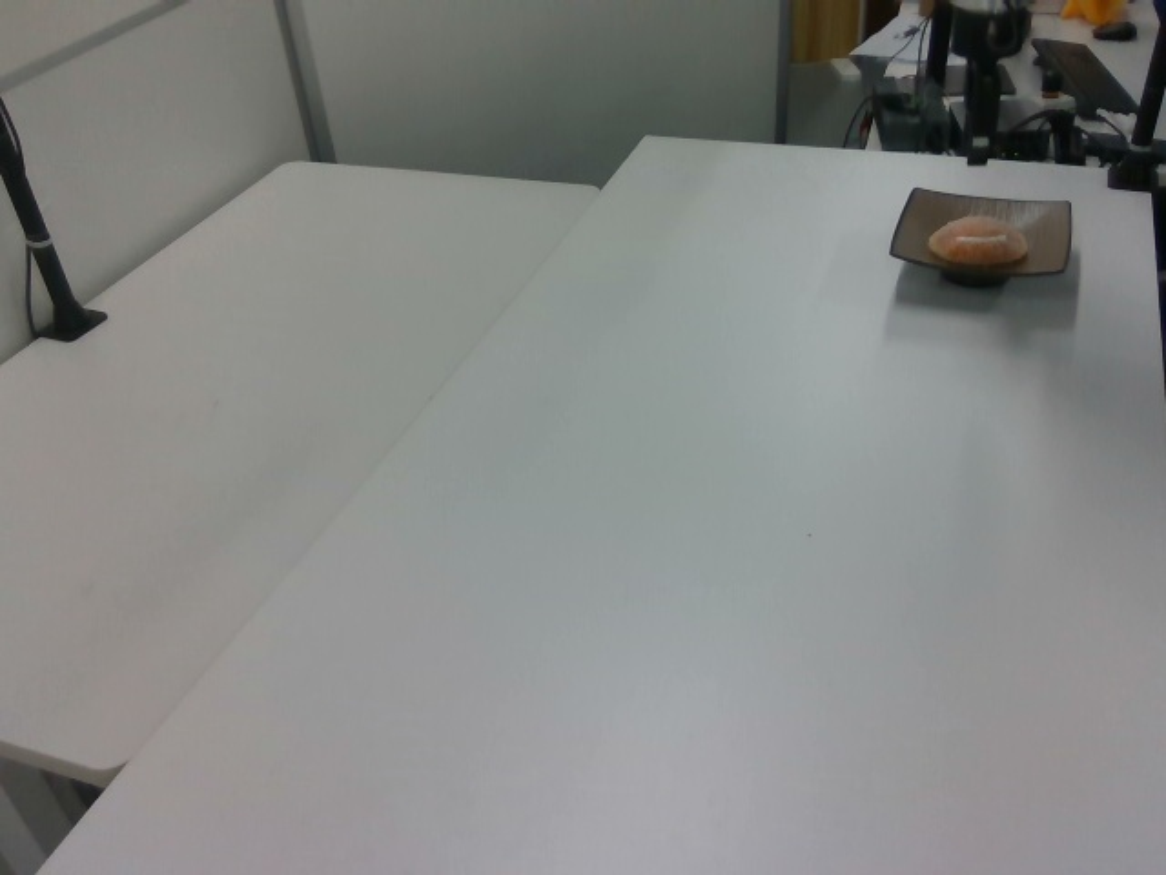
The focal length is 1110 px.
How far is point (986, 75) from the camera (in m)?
1.211
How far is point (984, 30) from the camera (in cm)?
118.9
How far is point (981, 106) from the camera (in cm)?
120.2
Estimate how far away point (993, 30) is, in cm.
118.7
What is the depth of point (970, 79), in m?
1.237
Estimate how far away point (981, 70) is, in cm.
121.2
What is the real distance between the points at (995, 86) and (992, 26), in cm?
6.4
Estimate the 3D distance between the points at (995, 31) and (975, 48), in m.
0.025
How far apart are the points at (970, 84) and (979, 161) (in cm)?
8.4
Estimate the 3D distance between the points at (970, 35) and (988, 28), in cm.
2.0
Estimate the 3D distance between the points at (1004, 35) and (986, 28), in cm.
2.2
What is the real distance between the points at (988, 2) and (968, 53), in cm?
5.9
